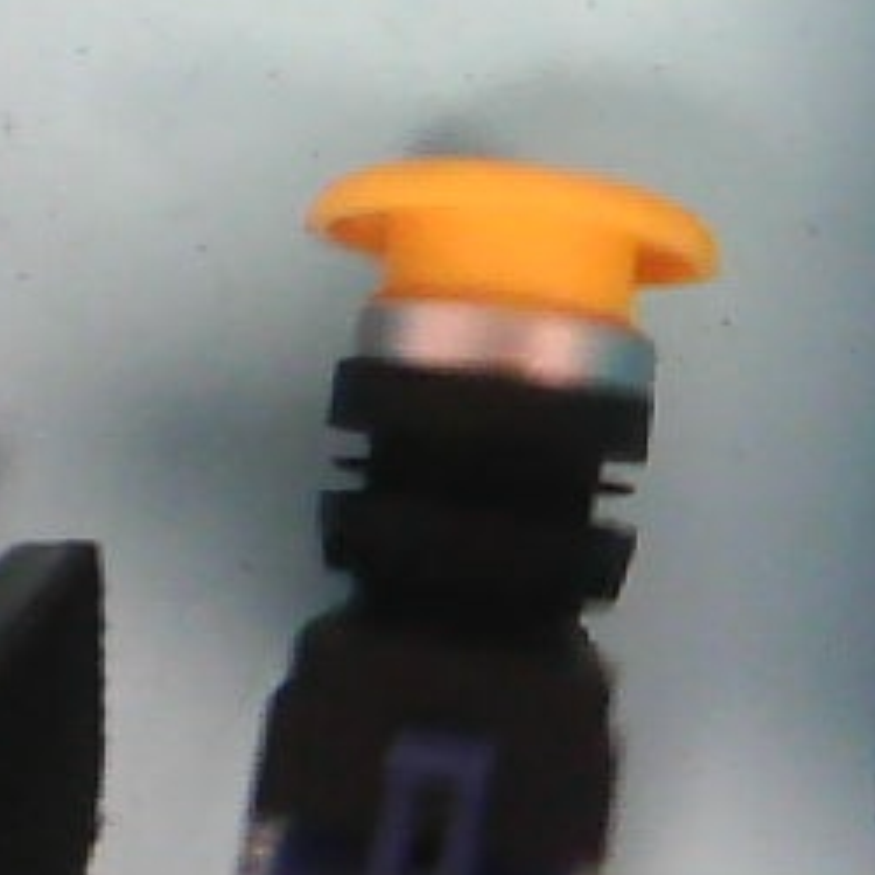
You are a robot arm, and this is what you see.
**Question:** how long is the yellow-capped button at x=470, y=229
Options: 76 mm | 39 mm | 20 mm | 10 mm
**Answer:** 39 mm

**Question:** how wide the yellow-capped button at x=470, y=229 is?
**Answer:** 12 mm

